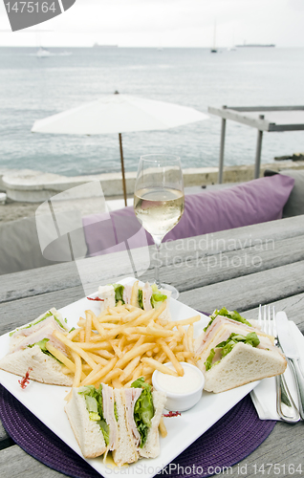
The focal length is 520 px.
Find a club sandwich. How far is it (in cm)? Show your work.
Position in the image: (117, 421)
Edge pixels: (67, 415), (158, 424)
Apparent span = sqrt((158 - 67)^2 + (424 - 415)^2) = 91 px
Actual span ≈ 9.3 cm
Distance = focal length * actual span / apparent span = 520 * 9.3 / 91 = 53.1 cm
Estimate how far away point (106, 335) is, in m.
0.630
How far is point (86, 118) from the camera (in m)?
1.808
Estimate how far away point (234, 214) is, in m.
1.445
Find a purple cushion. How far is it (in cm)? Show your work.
Position in the image: (193, 216)
Edge pixels: (86, 239), (289, 193)
Apparent span = sqrt((289 - 86)^2 + (239 - 193)^2) = 208 px
Actual span ≈ 56.8 cm
Distance = focal length * actual span / apparent span = 520 * 56.8 / 208 = 142.0 cm
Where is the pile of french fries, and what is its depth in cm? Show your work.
Position in the image: (124, 346)
Edge pixels: (54, 354), (191, 338)
Apparent span = sqrt((191 - 54)^2 + (354 - 338)^2) = 138 px
Actual span ≈ 16.7 cm
Distance = focal length * actual span / apparent span = 520 * 16.7 / 138 = 62.9 cm
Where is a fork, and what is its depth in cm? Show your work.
Position in the image: (280, 380)
Edge pixels: (265, 305), (291, 423)
Apparent span = sqrt((291 - 265)^2 + (423 - 305)^2) = 121 px
Actual span ≈ 13.8 cm
Distance = focal length * actual span / apparent span = 520 * 13.8 / 121 = 59.3 cm
